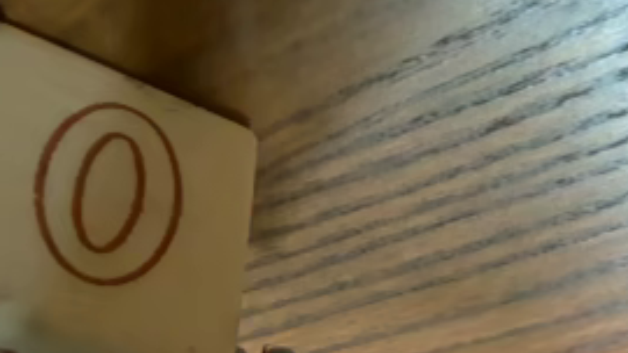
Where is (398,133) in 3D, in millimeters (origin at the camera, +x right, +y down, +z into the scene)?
(9, -5, 84)

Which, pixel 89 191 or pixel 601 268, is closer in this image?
pixel 89 191

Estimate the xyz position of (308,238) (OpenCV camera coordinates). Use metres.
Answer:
(-0.001, 0.008, 0.101)

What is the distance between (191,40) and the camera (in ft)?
0.245

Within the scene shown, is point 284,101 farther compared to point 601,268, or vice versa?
point 601,268

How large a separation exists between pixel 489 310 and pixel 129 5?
0.230ft

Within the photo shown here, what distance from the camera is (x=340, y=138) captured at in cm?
8.5

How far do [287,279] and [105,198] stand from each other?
0.043m

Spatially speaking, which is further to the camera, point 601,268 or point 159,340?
point 601,268

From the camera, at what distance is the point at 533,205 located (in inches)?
3.69

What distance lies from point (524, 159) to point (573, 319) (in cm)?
3.8

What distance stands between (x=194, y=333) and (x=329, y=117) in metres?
0.027

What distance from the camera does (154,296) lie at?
0.231ft

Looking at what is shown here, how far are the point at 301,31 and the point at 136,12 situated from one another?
0.016 meters

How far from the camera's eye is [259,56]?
0.076 m

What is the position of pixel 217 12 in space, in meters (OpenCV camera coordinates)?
(-0.009, -0.016, 0.072)

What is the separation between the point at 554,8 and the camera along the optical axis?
0.230 feet

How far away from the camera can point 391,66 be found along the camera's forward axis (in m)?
0.076

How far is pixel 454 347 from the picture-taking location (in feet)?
0.405

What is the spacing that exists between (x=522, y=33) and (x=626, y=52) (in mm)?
10

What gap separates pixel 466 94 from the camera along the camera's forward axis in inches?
3.12
